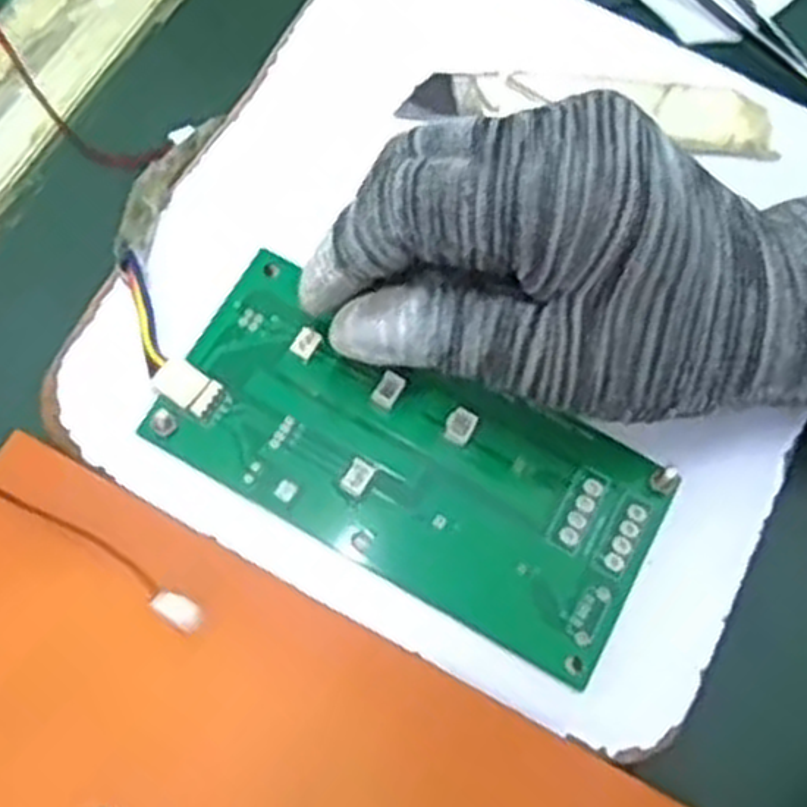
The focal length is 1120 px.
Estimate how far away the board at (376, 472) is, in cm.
30.4
